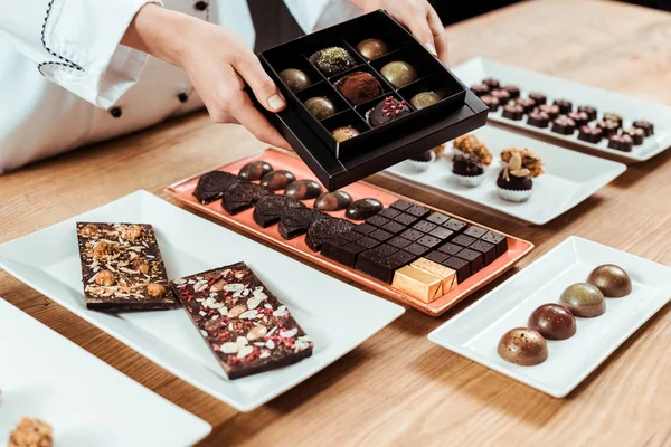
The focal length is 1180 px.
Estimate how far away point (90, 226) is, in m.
0.909
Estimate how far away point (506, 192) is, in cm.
100.1
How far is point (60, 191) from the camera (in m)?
1.014
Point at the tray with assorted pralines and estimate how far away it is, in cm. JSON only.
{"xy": [356, 230], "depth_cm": 91.3}
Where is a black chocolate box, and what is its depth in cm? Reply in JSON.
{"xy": [379, 138], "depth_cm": 83.3}
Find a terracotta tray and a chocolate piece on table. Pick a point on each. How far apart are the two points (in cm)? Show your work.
Terracotta tray: at (333, 266), depth ≈ 88.9 cm
Chocolate piece on table: at (242, 321), depth ≈ 80.3 cm
Offset across the image ≈ 7.1 cm
Depth offset = 88.9 − 80.3 = 8.6 cm
Total distance = √(offset across the image² + depth offset²) = √(7.1² + 8.6²) = 11.2 cm
